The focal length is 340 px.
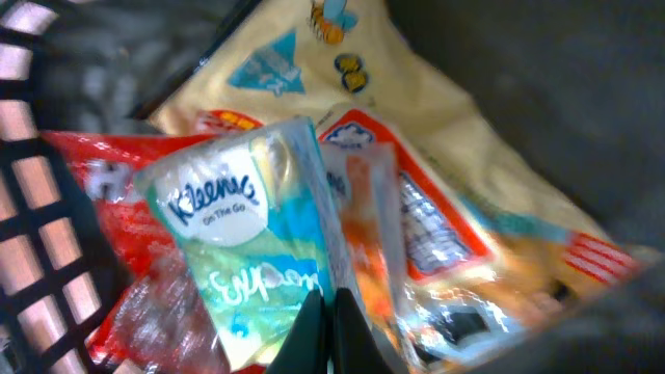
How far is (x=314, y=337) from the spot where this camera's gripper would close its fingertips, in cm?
2.8

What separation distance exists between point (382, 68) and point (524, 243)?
0.303 feet

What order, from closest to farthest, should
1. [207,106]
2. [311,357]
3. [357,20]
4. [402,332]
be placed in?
[311,357], [357,20], [207,106], [402,332]

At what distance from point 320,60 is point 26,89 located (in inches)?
6.06

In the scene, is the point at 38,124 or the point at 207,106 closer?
the point at 207,106

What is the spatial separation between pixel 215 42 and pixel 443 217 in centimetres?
13.8

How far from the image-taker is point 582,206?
0.572ft

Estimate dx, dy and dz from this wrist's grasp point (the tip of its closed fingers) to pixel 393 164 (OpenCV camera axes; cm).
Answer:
(2.5, -4.3, 3.9)

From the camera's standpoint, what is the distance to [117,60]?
0.580ft

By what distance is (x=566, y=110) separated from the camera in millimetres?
162

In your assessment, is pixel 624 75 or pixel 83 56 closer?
pixel 624 75

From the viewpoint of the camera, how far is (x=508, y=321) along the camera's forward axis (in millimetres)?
146

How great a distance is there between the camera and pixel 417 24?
158 millimetres

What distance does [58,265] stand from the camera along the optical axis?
0.18 m

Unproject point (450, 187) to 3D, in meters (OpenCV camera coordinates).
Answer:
(0.047, 0.000, 0.136)

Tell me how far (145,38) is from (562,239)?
0.22 meters

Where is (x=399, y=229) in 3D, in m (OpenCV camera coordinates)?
(0.028, 0.018, 0.144)

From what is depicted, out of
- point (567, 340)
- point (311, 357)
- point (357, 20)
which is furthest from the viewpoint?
point (567, 340)

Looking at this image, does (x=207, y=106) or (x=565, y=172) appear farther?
(x=565, y=172)

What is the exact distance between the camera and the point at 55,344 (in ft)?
0.58

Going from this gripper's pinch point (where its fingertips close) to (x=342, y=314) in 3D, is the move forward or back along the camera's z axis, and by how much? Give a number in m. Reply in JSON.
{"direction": "back", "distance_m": 0.019}

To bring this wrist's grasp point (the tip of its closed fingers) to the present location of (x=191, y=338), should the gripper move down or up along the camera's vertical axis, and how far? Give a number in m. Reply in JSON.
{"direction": "down", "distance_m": 0.046}

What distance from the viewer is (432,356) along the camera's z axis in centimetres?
16.7

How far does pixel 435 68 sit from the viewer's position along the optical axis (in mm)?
161

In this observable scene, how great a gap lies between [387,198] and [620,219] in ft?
0.44

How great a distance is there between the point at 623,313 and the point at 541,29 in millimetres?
163

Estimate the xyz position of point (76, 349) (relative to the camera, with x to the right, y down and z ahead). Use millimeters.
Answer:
(-144, 91, 187)
